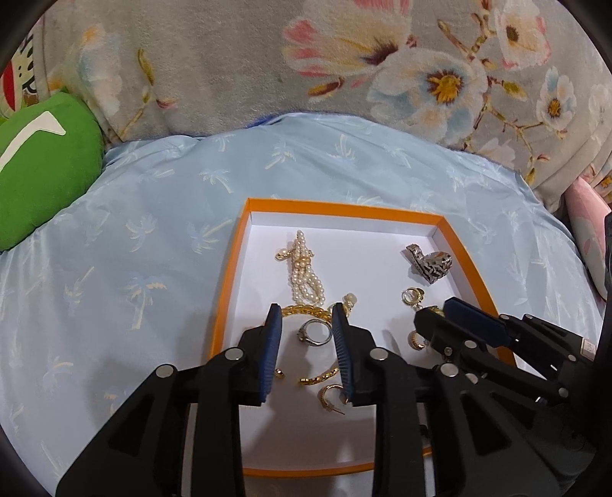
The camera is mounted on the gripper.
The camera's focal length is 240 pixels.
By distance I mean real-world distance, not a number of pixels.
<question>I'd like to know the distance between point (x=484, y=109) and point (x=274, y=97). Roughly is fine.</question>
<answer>38cm.</answer>
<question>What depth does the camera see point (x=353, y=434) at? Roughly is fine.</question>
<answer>11cm.</answer>
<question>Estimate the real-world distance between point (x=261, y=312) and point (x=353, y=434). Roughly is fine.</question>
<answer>10cm.</answer>
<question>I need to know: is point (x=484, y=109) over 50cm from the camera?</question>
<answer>No.</answer>
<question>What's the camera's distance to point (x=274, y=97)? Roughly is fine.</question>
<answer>31cm.</answer>
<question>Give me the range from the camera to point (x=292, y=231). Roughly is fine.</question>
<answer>22cm.</answer>
